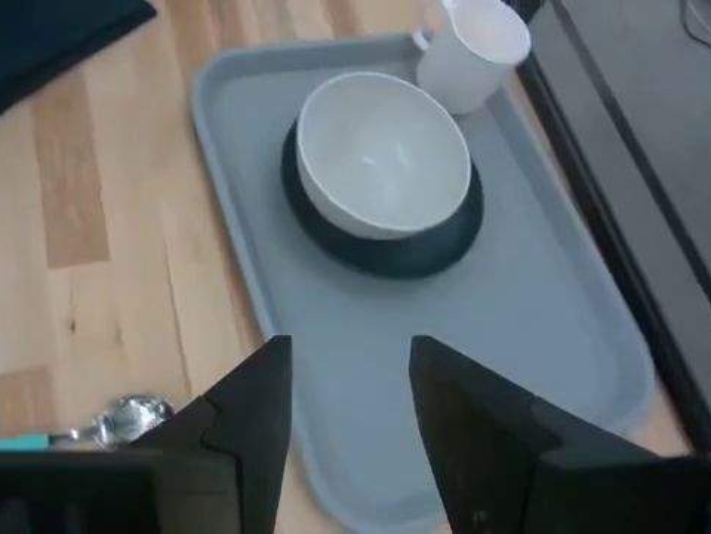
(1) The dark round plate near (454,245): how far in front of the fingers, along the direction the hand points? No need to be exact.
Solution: 33 cm
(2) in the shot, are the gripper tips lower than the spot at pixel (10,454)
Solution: No
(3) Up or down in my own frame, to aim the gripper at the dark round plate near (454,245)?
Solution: Down
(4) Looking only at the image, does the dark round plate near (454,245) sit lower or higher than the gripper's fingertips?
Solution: Higher
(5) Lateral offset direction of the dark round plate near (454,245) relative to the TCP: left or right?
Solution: Right
